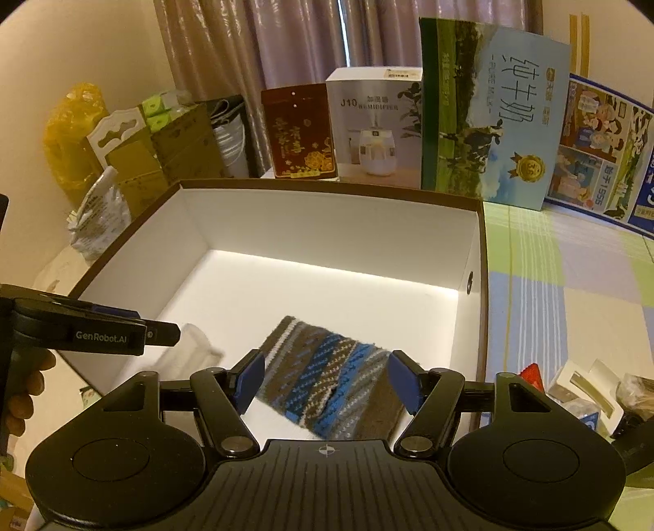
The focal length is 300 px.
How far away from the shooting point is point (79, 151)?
88.9cm

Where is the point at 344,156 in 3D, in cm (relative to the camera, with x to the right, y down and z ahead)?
(2.9, -19.9, 45.2)

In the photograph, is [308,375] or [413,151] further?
[413,151]

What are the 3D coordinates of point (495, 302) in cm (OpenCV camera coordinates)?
(18.7, 2.1, 30.0)

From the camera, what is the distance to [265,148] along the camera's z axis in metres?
1.48

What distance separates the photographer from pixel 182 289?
37.4 centimetres

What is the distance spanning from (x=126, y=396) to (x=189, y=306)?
0.31 m

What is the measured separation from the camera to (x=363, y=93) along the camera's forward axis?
0.36 meters

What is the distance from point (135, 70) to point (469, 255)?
1871 mm

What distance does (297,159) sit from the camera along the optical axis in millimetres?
486

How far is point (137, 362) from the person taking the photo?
0.30 meters

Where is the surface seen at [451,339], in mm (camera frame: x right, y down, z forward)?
(121, 54, 275)

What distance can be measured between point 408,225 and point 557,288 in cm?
21.4

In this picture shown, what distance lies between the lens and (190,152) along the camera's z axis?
3.343ft

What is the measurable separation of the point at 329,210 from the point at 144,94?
1.74 metres

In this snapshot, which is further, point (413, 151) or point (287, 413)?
point (413, 151)

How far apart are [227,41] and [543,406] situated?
1.67 meters

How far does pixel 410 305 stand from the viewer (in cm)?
31.1

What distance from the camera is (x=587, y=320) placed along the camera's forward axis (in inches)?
10.12

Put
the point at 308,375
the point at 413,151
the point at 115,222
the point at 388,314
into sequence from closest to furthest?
the point at 308,375 < the point at 388,314 < the point at 413,151 < the point at 115,222

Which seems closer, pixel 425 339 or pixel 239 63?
pixel 425 339

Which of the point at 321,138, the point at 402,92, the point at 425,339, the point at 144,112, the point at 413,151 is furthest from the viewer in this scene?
the point at 144,112

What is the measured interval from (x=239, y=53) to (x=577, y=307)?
1570mm
